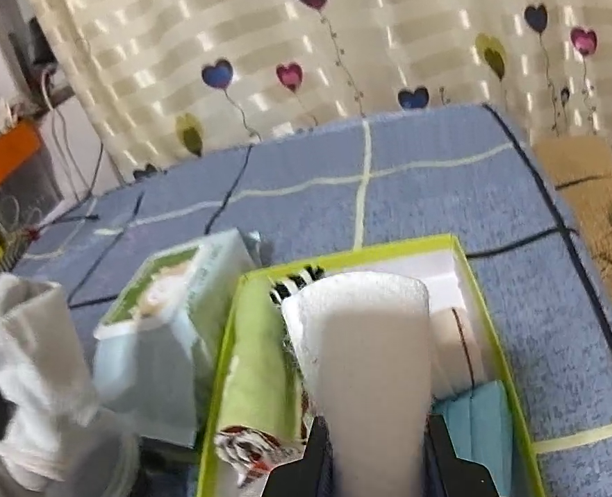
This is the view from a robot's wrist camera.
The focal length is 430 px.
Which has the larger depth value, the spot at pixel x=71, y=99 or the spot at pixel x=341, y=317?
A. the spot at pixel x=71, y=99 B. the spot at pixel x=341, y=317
A.
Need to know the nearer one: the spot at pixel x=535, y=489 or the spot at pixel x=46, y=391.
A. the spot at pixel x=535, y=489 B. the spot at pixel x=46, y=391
B.
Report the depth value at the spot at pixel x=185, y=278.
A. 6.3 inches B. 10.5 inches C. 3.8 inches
B.
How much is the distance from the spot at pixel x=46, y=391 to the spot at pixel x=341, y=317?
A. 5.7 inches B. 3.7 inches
B.
